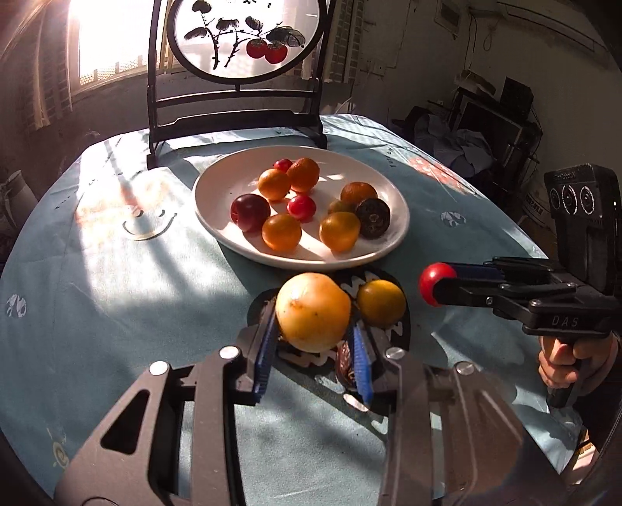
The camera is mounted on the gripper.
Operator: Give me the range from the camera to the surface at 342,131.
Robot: ~0.562 m
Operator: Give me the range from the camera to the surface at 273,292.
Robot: ~0.199 m
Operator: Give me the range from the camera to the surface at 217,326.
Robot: ~0.169 m
